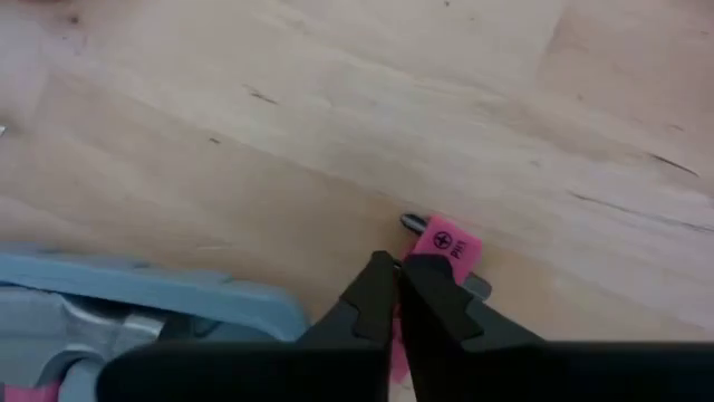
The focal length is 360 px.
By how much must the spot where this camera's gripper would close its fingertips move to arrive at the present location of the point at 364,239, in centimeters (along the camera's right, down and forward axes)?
(-0.9, -0.9, -1.8)

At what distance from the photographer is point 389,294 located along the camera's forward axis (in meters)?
0.077

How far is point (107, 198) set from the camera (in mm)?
88

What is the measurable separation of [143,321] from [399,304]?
6.2cm

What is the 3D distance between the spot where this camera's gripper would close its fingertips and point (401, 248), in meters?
0.019

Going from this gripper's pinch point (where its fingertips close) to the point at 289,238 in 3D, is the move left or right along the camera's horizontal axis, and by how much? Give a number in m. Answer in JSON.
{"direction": "left", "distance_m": 0.028}

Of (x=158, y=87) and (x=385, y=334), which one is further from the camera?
(x=158, y=87)

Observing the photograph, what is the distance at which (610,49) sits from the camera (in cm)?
8.9

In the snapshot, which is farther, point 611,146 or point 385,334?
point 611,146

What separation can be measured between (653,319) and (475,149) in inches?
2.64

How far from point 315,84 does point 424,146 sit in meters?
0.031

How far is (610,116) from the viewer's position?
91mm

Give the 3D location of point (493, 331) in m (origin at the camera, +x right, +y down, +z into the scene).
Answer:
(0.023, 0.022, 0.061)

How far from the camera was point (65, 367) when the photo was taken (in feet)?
0.288

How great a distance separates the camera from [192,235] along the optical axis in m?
0.089

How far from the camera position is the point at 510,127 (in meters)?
0.090

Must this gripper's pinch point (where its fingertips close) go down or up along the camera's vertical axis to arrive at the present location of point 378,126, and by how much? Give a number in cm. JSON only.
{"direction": "up", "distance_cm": 3.7}

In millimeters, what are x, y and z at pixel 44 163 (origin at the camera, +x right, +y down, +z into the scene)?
(-76, -9, 86)

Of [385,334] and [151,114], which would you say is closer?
[385,334]

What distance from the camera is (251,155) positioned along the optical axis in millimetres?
88

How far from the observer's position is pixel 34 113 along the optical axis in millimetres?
85

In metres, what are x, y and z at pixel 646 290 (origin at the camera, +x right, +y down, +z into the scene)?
(0.077, 0.023, 0.095)

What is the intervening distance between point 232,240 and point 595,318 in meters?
0.097

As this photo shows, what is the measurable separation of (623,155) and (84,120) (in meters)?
0.133
